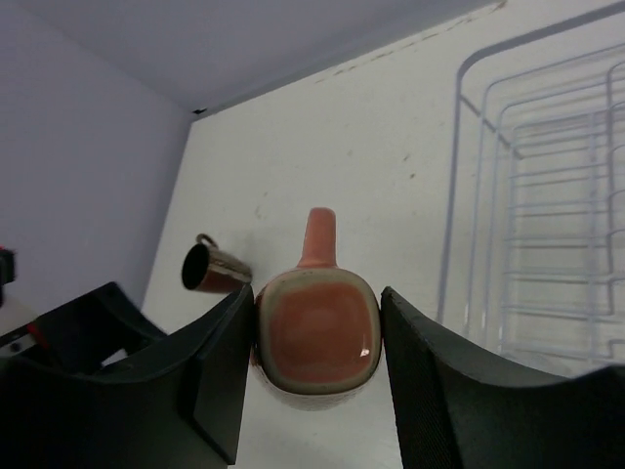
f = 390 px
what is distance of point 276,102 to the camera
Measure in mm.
roughly 662 millimetres
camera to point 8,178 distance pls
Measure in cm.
roughly 64.1 centimetres
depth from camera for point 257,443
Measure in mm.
roughly 476 millimetres
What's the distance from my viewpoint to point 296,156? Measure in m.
roughly 0.585 metres
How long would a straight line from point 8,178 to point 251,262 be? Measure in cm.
roughly 44.8 centimetres
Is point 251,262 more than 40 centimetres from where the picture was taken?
yes
